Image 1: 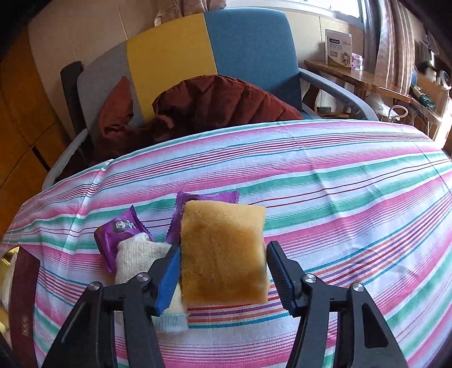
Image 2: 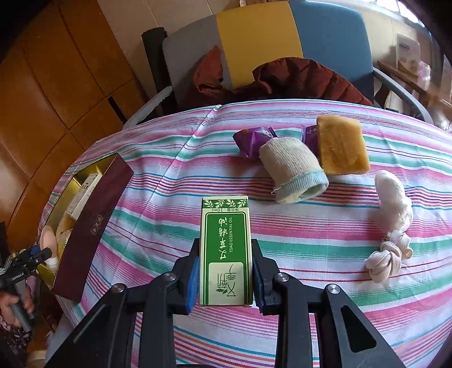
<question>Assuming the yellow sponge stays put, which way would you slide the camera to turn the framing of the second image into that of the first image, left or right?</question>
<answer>right</answer>
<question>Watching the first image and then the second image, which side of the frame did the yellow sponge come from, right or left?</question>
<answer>left</answer>
